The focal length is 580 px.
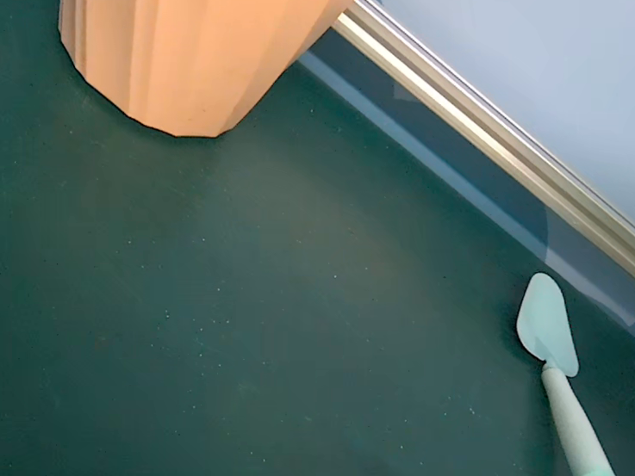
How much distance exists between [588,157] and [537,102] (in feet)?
0.235

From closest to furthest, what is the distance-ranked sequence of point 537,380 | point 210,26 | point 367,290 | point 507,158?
1. point 210,26
2. point 367,290
3. point 537,380
4. point 507,158

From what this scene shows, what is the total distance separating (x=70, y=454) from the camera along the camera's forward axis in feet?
0.777

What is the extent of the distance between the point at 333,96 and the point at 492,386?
0.268 metres

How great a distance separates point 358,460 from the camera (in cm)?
33.6

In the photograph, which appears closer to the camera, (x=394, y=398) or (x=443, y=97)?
(x=394, y=398)

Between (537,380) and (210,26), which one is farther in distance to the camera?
(537,380)

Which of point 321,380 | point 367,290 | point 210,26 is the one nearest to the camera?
point 210,26

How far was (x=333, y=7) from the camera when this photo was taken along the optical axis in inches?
13.24

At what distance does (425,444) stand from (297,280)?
0.124 meters

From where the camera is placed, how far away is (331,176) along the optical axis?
0.474 meters

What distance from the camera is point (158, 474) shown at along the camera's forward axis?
257mm

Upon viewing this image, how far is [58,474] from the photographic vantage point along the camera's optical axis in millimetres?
229

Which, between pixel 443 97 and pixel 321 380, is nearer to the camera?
pixel 321 380

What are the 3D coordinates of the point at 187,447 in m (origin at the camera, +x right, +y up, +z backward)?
(-0.065, -0.096, -0.273)

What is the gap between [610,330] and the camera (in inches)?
24.19

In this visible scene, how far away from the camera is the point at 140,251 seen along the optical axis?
317mm

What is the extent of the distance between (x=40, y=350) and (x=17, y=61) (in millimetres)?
182

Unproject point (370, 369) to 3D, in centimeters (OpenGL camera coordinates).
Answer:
(3.1, -8.1, -38.2)

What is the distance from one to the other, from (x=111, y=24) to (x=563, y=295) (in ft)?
1.556

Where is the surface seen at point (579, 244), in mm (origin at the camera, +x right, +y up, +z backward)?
(244, -7, -610)

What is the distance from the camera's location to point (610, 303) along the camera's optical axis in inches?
25.34

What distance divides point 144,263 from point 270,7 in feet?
0.482
